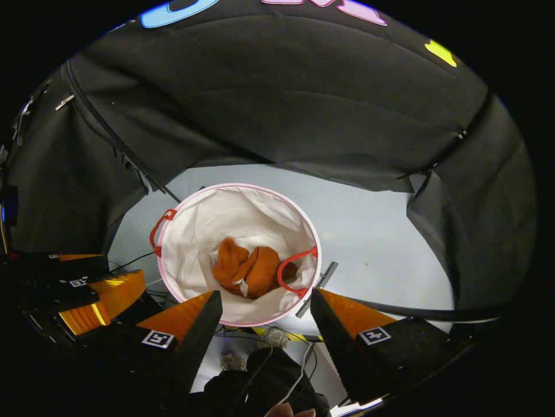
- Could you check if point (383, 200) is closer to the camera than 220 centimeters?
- yes
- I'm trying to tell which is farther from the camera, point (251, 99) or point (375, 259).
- point (375, 259)
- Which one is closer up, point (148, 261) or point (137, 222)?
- point (148, 261)
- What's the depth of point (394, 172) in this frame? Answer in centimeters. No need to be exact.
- 96 centimeters
